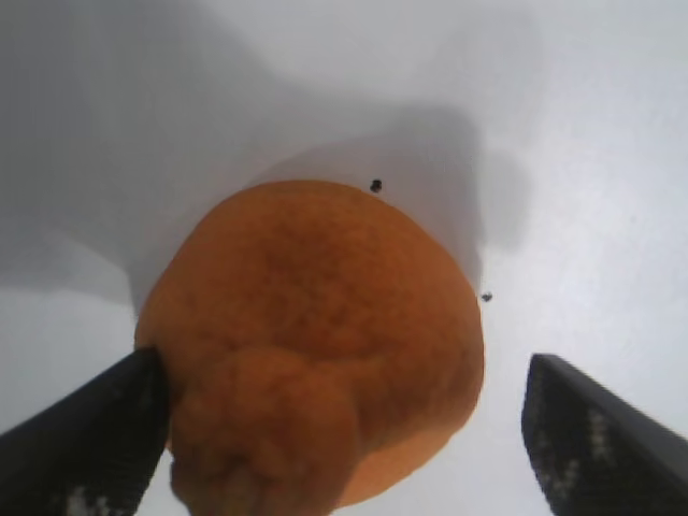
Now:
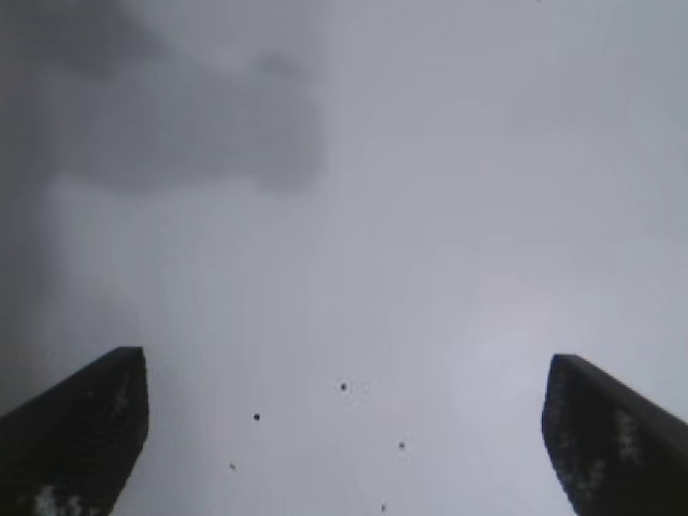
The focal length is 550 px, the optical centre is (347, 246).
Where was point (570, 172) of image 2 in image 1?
out of view
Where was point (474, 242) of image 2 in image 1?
out of view
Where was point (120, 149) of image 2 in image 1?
out of view
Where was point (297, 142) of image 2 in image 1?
out of view
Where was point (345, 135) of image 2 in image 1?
out of view
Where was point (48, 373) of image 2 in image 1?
out of view
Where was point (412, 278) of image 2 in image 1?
out of view
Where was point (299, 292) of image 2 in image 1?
out of view
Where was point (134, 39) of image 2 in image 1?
out of view
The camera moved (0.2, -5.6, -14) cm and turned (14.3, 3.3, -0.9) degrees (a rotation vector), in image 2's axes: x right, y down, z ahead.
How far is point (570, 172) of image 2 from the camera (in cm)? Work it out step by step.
In image 1: out of view, so can't triangulate
Depth ≈ 28.0 cm
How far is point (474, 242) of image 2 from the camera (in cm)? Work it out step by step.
In image 1: out of view, so can't triangulate
Depth ≈ 28.2 cm
